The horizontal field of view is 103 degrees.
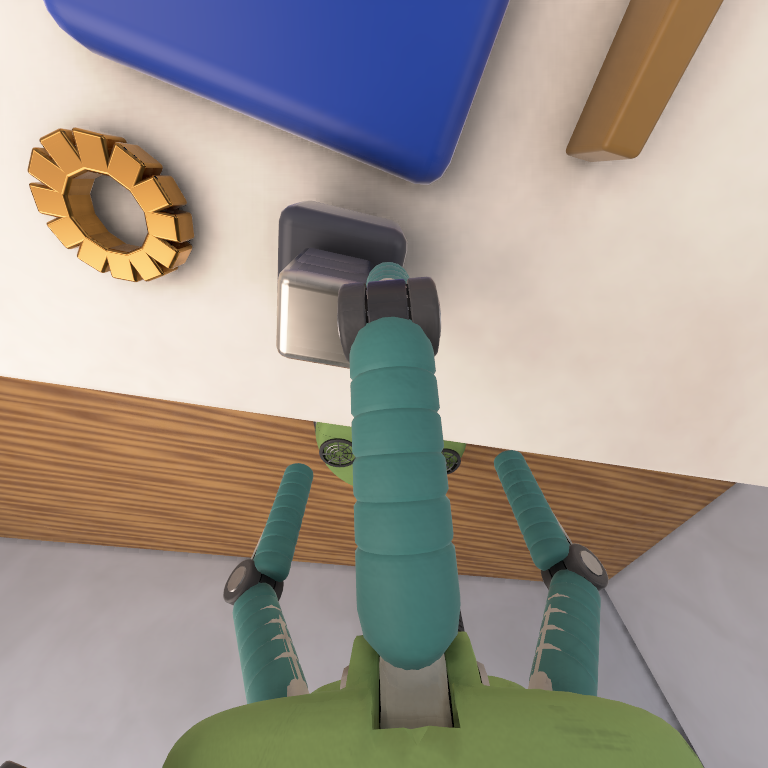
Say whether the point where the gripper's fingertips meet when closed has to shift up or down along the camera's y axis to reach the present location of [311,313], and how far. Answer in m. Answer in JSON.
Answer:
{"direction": "up", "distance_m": 0.039}

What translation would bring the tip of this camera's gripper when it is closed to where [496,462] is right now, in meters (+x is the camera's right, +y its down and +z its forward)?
(0.046, 0.022, 0.009)

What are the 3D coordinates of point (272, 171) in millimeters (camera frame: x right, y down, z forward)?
(-63, -120, 171)

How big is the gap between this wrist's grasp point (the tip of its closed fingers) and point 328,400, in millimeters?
141

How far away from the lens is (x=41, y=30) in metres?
0.140

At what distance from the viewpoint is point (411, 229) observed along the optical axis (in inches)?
7.45

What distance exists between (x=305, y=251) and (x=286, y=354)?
0.145ft

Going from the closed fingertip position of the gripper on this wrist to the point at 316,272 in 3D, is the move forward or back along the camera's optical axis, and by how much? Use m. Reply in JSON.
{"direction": "back", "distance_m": 0.030}

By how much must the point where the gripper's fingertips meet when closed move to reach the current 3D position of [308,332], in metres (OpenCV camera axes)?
(-0.033, -0.033, -0.024)

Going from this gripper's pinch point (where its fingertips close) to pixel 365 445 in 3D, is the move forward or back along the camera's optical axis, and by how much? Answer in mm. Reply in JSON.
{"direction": "back", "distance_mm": 90}

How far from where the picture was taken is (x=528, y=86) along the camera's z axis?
0.506ft

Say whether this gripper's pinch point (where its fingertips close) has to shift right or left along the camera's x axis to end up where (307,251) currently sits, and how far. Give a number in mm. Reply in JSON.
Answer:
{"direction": "left", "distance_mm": 37}

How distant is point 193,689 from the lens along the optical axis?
4.559ft

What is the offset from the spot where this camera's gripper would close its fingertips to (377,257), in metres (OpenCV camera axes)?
(-0.009, -0.073, 0.008)

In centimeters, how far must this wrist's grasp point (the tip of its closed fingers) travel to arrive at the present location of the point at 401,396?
9.1

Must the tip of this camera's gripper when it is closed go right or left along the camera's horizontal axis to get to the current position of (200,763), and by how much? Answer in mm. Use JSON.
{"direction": "left", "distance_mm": 27}

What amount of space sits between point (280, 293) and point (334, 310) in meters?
0.018

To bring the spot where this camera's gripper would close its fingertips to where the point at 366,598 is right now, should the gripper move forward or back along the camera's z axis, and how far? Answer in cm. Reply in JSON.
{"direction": "back", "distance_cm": 9.5}

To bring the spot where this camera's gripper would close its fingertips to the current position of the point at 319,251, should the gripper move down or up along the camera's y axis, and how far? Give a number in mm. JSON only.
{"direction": "up", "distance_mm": 70}

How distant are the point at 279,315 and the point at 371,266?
0.045 meters
